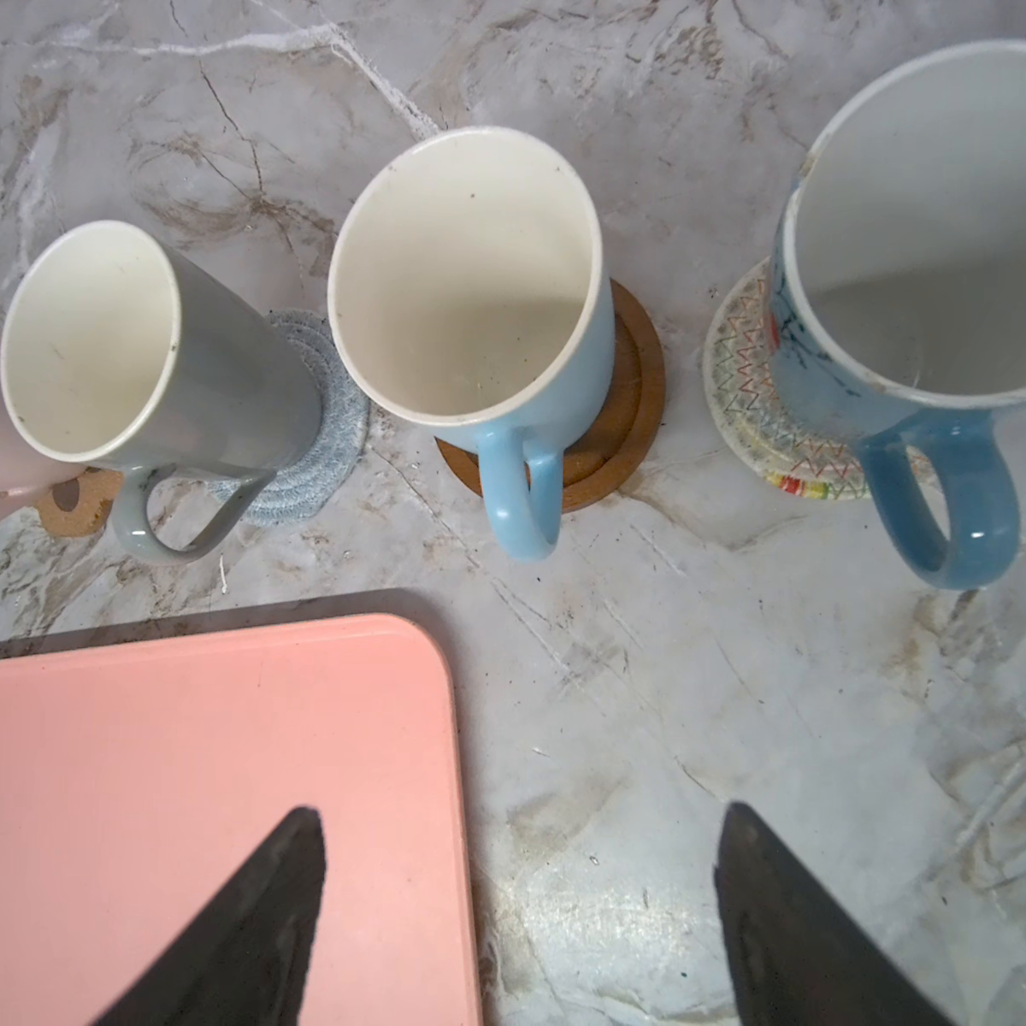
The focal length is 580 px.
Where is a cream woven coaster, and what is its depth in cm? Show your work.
Position in the image: (743, 373)
Edge pixels: (722, 303), (812, 497)
Apparent size = √((812 − 722)² + (497 − 303)²) = 214 px
True size ≈ 8.5 cm
Distance = focal length × true size / apparent size = 580 × 8.5 / 214 = 23.0 cm
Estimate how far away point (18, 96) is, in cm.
38.9
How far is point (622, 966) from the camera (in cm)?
23.4
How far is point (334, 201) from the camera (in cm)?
31.3
